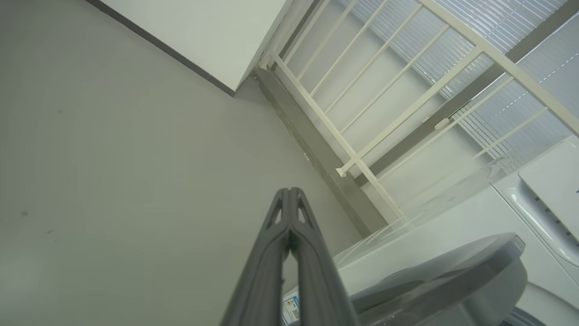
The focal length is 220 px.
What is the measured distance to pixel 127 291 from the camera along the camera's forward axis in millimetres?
539

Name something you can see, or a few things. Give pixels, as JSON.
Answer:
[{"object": "white railing", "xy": [362, 113]}]

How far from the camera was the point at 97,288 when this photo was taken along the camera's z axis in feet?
1.64
